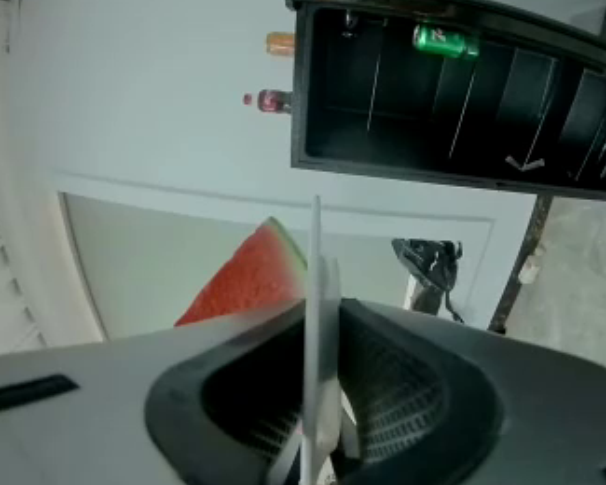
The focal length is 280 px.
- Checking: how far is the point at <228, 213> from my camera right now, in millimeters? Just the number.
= 1168
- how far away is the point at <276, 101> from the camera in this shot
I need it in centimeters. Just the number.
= 66.9
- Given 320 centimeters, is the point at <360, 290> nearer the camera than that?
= Yes
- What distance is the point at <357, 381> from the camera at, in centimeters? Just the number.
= 10.7
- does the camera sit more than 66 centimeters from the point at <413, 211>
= Yes
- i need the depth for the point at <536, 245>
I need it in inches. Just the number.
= 41.1
